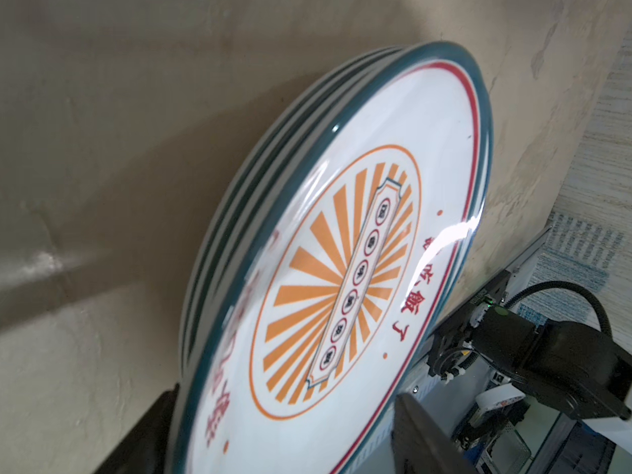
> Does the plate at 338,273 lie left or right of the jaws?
Right for the plate at 338,273.
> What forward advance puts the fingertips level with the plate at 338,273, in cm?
Around 6.1 centimetres forward.
